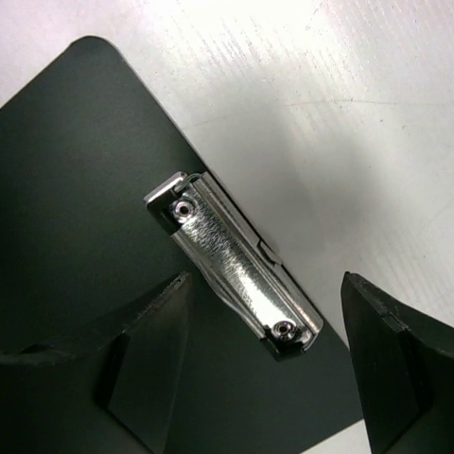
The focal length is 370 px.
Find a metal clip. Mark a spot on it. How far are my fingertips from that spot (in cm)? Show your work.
Where the fingertips would meet: at (265, 277), depth: about 14.9 cm
Metal clip: at (191, 207), depth: about 15.6 cm
Ahead = object depth - fingertip depth = 15.6 - 14.9 = 0.7 cm
Right of the fingertips: about -3.1 cm
Down from the fingertips: about -2.8 cm
Straight-line distance = sqrt(ahead^2 + right^2 + down^2) = sqrt(0.7^2 + (-3.1)^2 + (-2.8)^2) = 4.2 cm
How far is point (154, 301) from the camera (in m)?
0.11
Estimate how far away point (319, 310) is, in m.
0.18
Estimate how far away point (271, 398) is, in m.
0.19
